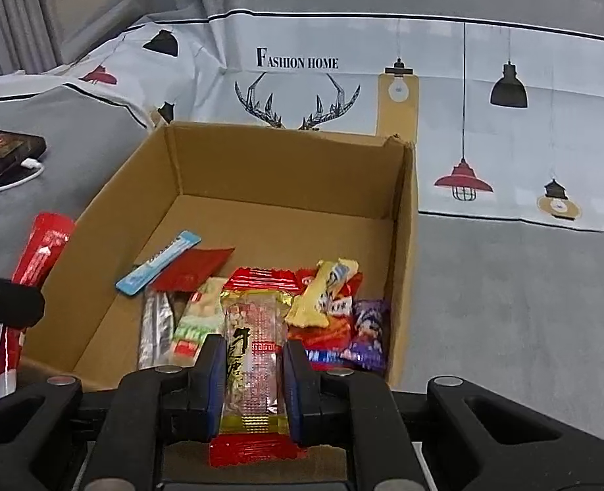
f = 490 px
Which object lies further away from the lens, the red stick @ (39,258) or the point at (100,96)? Answer: point at (100,96)
What distance separates the point at (317,413) from the camera (cm)? Answer: 9.4
So how much further back is the point at (272,439) than the point at (353,420), then (cm)? Answer: 4.7
How far apart are the point at (317,413) and the red stick @ (39,258) in real space, point to point (cm)? Answer: 17.7
Q: distance between the point at (100,96) and the point at (272,439) (cm)? Answer: 55.0
